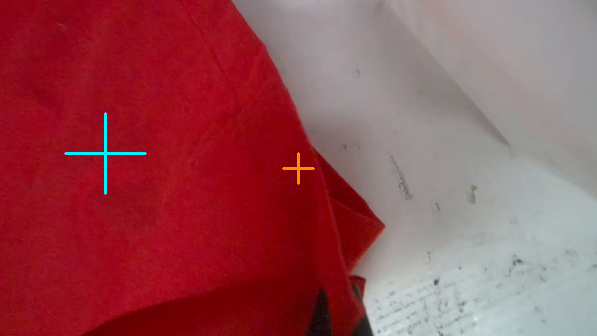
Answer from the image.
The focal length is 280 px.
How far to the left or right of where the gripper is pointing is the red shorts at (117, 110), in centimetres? Left by 10.3 centimetres
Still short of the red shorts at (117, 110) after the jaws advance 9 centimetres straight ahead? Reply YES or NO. NO
